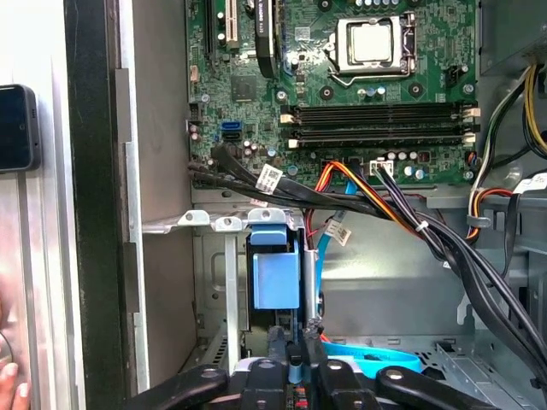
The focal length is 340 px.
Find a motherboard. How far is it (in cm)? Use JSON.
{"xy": [302, 84], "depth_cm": 28.8}
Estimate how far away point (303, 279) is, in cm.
16.7
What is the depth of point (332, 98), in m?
0.287
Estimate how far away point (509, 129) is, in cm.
28.6
